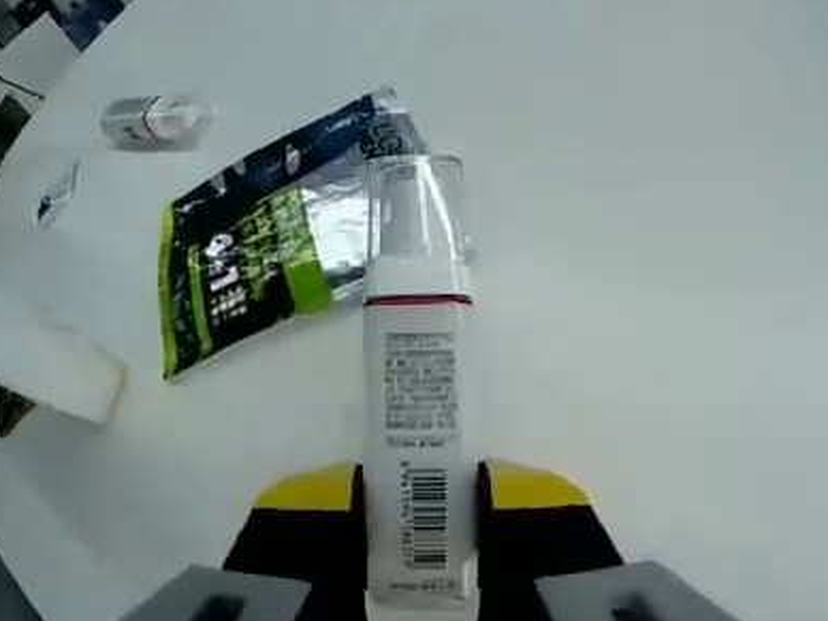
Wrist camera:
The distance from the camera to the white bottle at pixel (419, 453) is 3.8 inches.
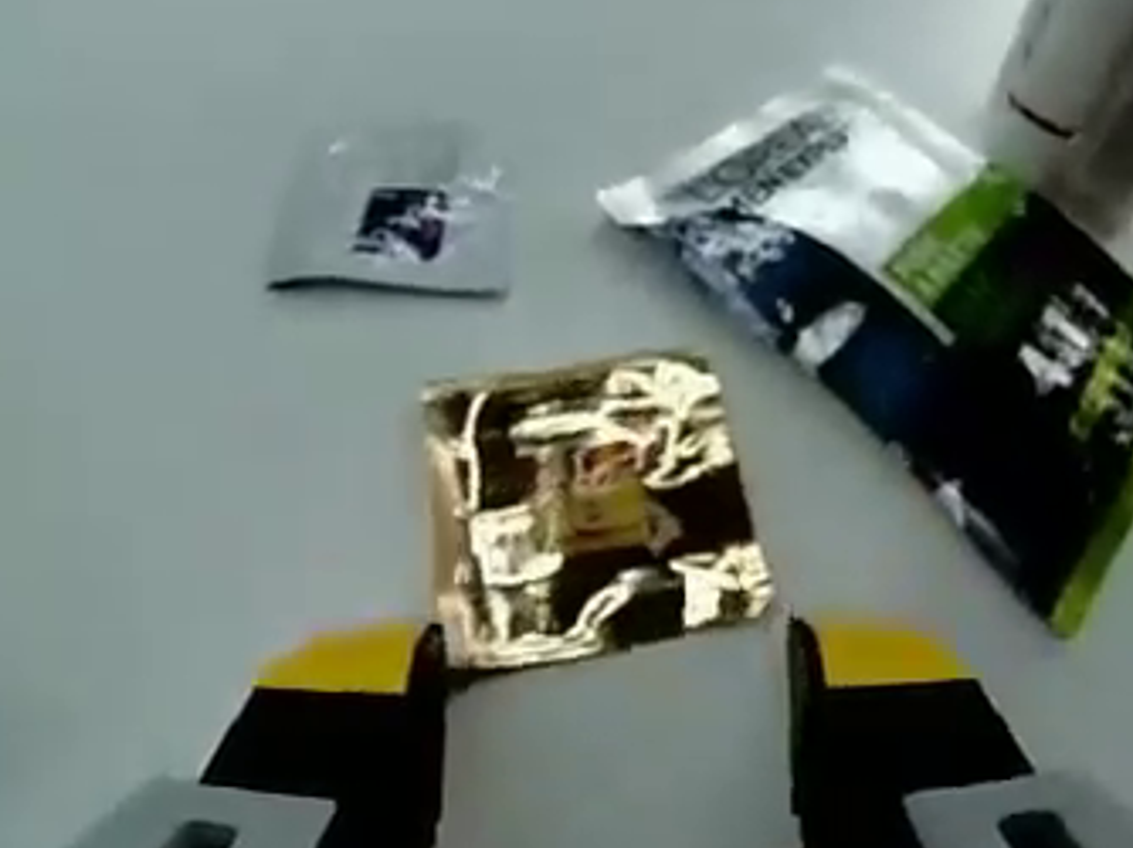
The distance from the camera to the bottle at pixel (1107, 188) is 7.2 inches.
